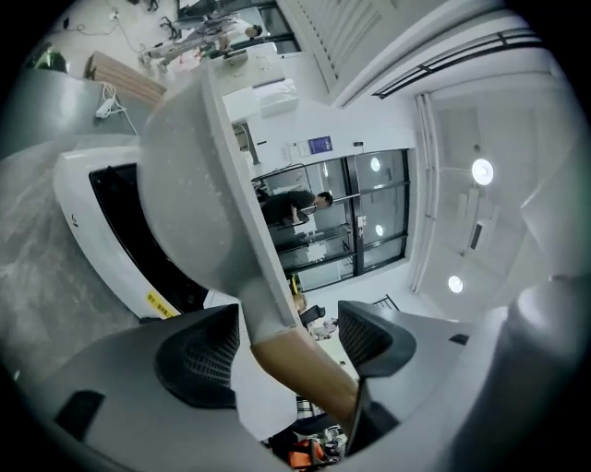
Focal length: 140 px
How far away from the viewer does the point at (322, 157) sit? Answer: 2.26 meters
Tell me the distance from the viewpoint to the point at (259, 110). Answer: 1.55 meters
How far are the point at (384, 272) and the point at (388, 269) from each other? Answer: 0.16 meters
distance from camera to the point at (388, 269)? Answer: 3.54 meters
